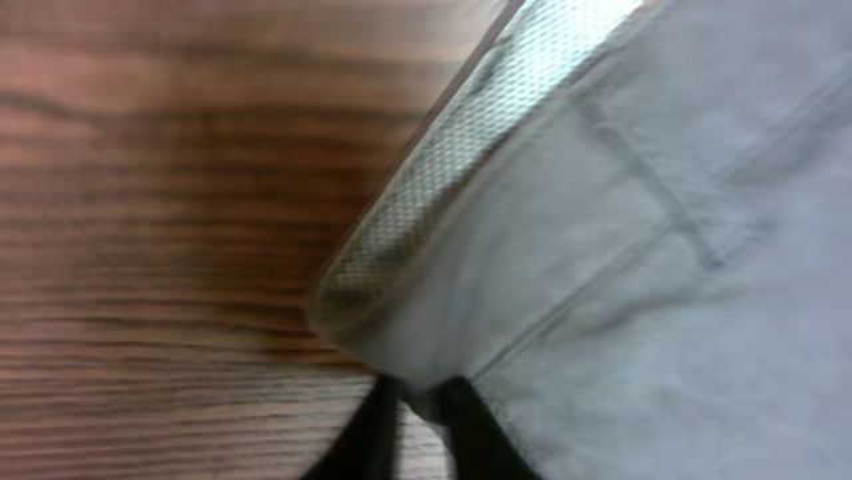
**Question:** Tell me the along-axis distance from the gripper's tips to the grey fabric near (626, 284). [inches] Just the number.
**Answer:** 0.8

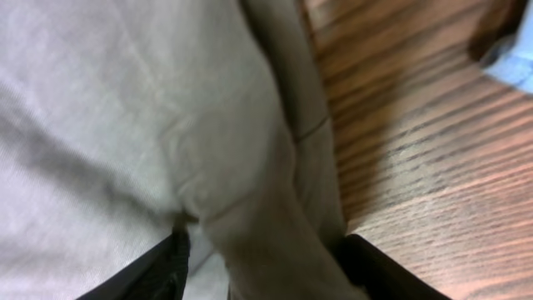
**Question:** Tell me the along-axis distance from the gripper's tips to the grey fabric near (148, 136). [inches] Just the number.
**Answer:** 0.3

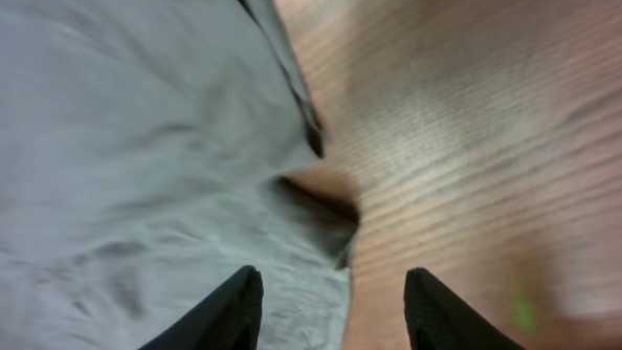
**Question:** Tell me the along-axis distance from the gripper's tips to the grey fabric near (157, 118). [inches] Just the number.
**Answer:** 3.9

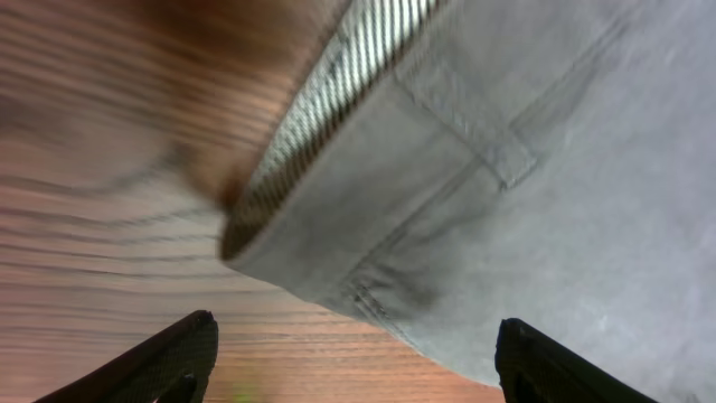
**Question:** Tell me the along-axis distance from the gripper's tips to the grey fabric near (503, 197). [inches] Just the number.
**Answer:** 1.7

